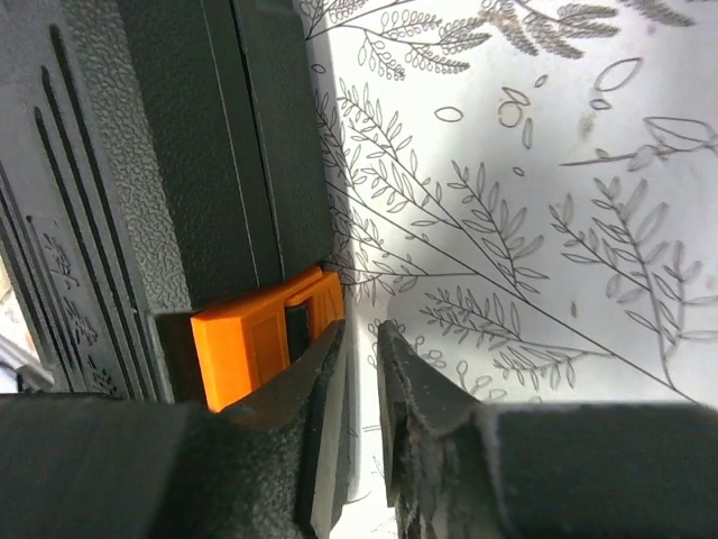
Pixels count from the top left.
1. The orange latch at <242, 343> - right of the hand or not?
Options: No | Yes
No
